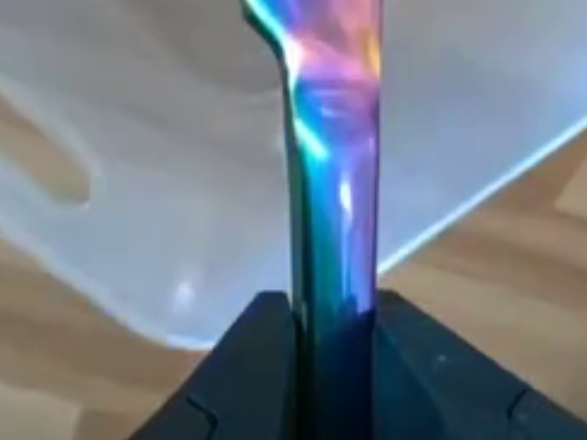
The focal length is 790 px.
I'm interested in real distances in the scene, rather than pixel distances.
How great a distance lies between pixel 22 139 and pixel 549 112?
0.147 m

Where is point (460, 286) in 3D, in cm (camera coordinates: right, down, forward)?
(5.2, 2.1, 25.0)

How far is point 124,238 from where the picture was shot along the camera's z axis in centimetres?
23.9

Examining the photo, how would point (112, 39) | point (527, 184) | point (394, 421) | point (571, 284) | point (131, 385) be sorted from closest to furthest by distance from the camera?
1. point (394, 421)
2. point (112, 39)
3. point (527, 184)
4. point (571, 284)
5. point (131, 385)

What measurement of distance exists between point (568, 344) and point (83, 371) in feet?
0.540

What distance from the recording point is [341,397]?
0.094 meters

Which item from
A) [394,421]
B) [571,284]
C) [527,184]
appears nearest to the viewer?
[394,421]

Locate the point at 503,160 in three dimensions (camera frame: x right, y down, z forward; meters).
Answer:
(0.059, -0.017, 0.224)

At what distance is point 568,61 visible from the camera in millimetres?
207

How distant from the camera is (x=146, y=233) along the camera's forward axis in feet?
0.783

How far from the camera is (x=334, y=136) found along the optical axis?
9.3 cm

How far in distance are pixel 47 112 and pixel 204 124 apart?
4.4 centimetres

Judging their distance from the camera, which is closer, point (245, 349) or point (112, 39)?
point (245, 349)

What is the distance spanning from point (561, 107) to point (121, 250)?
13.5cm

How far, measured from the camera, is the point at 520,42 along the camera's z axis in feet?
0.667

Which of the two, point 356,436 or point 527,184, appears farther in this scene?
point 527,184

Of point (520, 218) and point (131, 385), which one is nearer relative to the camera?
point (520, 218)

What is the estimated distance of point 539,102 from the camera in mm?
213

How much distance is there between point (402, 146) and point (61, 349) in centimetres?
13.6

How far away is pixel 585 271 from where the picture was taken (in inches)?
9.72

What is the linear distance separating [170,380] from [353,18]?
0.676 feet

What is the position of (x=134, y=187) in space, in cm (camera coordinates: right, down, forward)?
(-4.7, -1.0, 22.9)

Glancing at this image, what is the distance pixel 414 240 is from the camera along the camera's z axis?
0.240 meters
